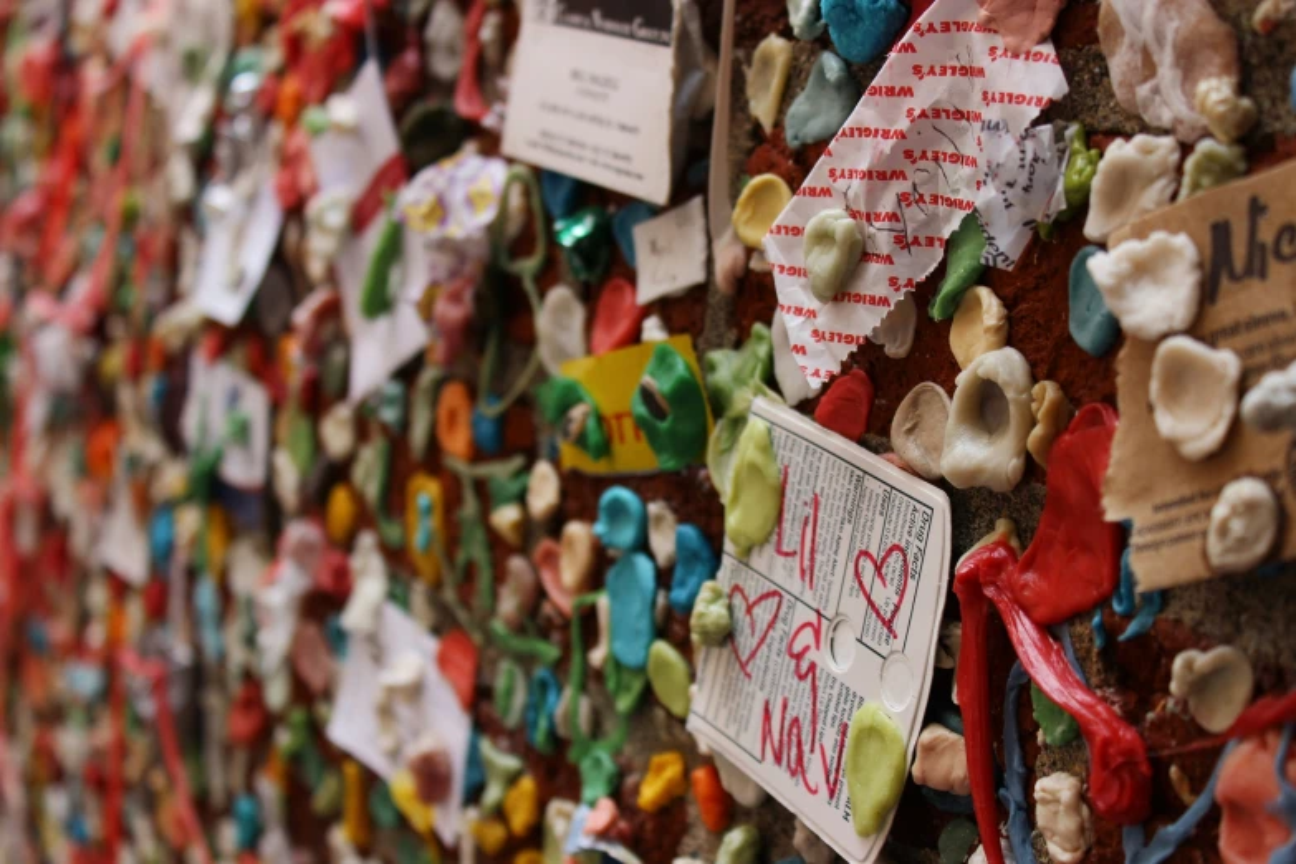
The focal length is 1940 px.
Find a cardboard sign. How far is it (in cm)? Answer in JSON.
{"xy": [616, 406], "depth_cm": 54.1}
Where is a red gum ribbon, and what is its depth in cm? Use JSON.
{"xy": [1073, 527], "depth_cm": 40.9}
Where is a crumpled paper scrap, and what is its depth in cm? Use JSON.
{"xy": [1018, 191], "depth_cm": 41.7}
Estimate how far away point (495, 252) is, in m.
0.59
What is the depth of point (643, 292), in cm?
53.3
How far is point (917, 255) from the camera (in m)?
0.44
